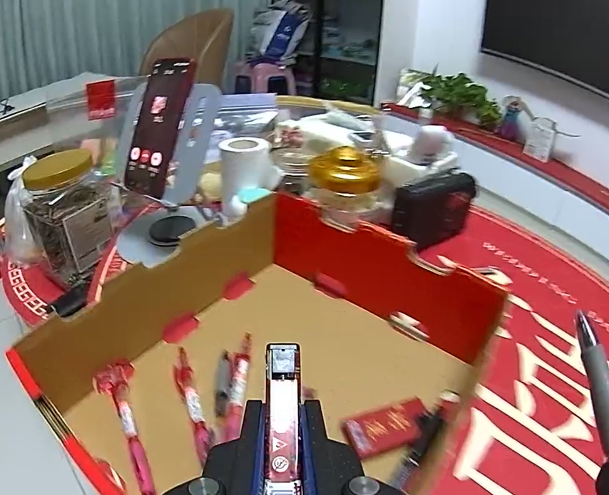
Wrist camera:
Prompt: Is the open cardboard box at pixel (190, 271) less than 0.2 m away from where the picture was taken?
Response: no

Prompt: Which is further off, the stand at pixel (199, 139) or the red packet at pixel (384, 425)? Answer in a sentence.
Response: It's the stand.

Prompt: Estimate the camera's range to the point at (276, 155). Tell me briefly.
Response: Approximately 0.525 m.

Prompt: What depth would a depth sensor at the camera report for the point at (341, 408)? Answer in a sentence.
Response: It's 0.278 m away.

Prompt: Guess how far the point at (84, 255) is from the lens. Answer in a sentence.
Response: The camera is 0.476 m from the point at (84, 255).

